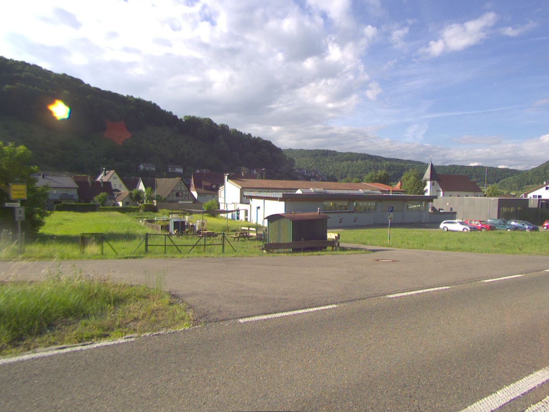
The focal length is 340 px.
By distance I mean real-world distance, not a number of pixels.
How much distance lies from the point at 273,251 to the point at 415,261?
235 inches

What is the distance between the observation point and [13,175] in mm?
28009

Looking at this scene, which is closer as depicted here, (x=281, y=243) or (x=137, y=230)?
(x=281, y=243)

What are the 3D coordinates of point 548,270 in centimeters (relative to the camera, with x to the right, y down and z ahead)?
(701, 159, 870)

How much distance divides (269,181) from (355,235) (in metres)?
41.8

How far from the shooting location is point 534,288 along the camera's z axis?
658cm

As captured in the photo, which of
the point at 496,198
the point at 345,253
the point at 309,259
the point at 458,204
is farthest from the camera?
the point at 458,204

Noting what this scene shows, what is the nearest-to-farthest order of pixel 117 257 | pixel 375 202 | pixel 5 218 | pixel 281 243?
pixel 117 257 → pixel 281 243 → pixel 5 218 → pixel 375 202

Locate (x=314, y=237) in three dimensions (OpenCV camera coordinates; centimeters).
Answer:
(222, 167, 1881)

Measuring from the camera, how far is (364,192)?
180 feet

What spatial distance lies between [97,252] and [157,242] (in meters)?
2.96

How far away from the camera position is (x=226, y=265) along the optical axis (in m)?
9.99

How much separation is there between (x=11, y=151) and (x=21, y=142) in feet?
4.32

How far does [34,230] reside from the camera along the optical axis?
1173 inches

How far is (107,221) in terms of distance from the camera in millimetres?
42411

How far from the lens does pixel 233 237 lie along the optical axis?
3024cm

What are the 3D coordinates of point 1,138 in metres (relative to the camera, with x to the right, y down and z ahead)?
(-24.48, -5.80, 30.12)

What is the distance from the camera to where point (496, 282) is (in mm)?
7056

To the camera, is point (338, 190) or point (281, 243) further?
point (338, 190)

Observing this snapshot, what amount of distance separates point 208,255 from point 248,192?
157ft

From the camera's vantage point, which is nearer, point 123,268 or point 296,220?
point 123,268

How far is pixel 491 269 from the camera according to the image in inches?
346

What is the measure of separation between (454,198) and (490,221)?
2776cm
